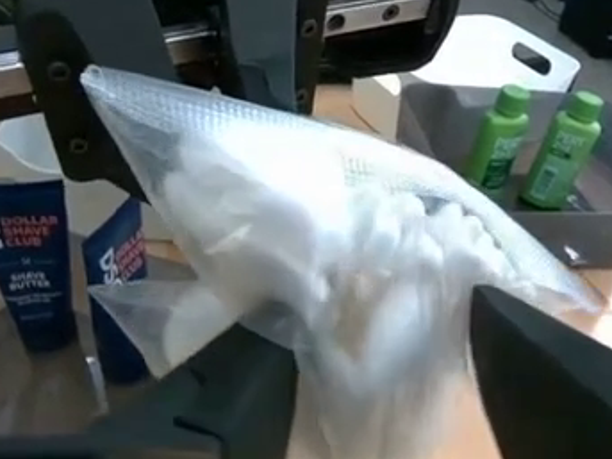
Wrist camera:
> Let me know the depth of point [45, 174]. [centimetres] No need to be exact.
That's 35 centimetres.
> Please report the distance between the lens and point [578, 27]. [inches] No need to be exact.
About 132 inches.
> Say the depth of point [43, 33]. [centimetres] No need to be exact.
Maybe 13 centimetres.
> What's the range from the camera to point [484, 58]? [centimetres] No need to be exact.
Maybe 61 centimetres.
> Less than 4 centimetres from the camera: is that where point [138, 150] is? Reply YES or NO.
NO
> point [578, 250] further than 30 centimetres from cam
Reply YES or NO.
YES
